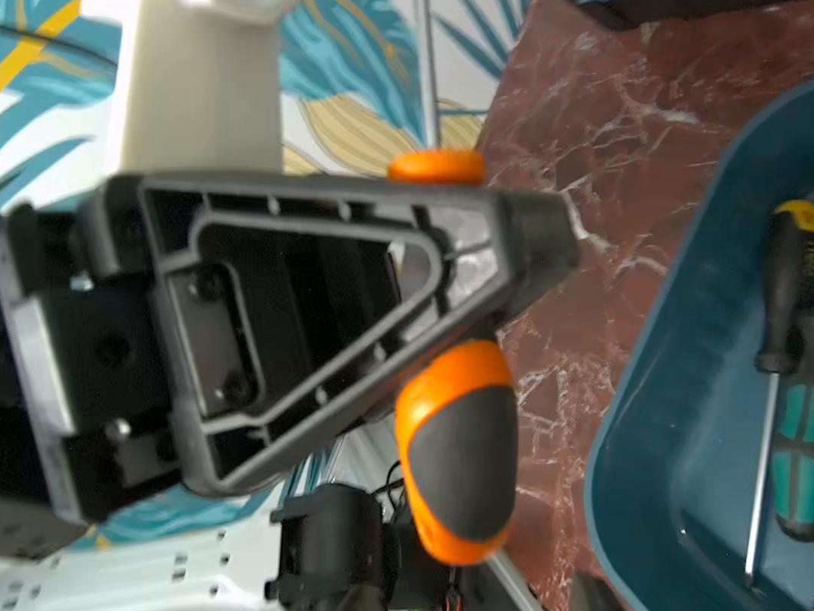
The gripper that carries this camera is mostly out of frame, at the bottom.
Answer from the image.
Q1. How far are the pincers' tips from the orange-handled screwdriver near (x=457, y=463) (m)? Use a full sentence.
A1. The distance from the fingertips to the orange-handled screwdriver near (x=457, y=463) is 0.024 meters.

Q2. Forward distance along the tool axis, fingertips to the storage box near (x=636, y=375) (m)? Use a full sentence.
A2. The forward offset of the storage box near (x=636, y=375) from the gripper's fingertips along the approach axis is 0.169 meters.

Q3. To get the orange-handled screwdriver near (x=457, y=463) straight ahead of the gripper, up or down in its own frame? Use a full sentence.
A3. For pointing at the orange-handled screwdriver near (x=457, y=463), the required vertical shift in the tool frame is up.

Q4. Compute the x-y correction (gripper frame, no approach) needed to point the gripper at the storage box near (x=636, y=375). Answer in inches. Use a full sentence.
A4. The in-plane displacement from the gripper axis to the storage box near (x=636, y=375) amounts to 3.4 inches right and 2.5 inches down.

